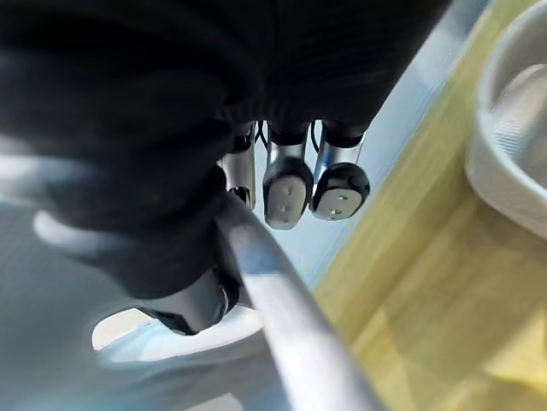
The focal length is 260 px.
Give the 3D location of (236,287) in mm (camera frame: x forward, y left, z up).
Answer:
(86, 10, -24)

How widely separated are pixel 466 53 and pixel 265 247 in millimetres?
255

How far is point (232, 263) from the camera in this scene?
0.253 feet

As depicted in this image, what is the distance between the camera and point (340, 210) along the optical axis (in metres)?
0.12

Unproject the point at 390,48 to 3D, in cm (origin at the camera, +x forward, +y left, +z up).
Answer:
(5.4, -2.6, 3.4)

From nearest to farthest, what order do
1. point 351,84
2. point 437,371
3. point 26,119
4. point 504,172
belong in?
1. point 26,119
2. point 351,84
3. point 504,172
4. point 437,371

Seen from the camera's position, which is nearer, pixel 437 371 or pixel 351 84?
pixel 351 84

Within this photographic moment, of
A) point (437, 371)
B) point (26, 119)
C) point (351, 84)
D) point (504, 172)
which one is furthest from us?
point (437, 371)

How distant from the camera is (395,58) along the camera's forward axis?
0.188ft

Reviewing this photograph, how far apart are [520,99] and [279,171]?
0.547 ft

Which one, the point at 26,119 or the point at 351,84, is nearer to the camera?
the point at 26,119

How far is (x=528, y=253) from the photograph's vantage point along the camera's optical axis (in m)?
0.16

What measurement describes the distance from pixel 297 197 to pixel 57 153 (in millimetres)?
81

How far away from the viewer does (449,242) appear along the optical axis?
228 millimetres

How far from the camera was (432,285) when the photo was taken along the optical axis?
0.728 ft

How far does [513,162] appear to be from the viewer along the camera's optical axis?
14.4 cm

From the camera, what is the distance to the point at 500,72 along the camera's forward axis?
0.15m

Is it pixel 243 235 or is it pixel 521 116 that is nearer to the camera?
pixel 243 235

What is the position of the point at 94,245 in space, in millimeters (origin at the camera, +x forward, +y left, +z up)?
(53, 36, -7)

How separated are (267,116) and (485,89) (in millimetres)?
162

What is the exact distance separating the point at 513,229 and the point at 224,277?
187 mm

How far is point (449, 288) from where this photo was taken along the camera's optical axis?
0.20m

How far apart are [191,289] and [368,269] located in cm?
25.4
